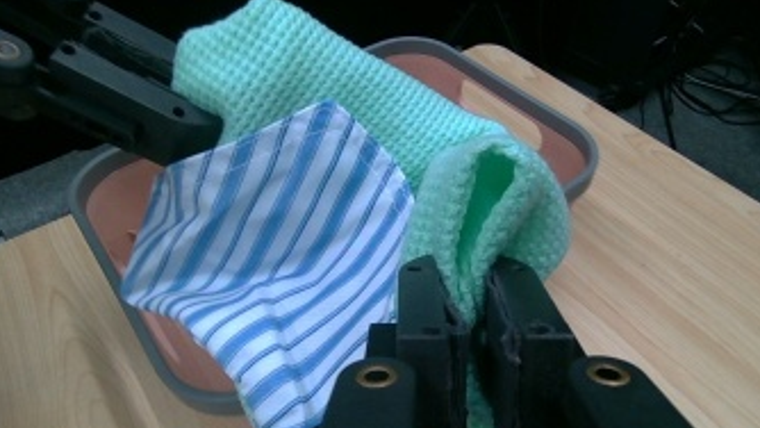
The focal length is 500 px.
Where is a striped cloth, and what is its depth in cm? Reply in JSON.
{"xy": [265, 260], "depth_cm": 13.5}
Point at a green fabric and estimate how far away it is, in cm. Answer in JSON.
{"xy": [265, 62], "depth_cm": 12.9}
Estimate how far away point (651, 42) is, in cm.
141.8
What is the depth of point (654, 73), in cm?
156.0
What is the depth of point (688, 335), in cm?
32.2
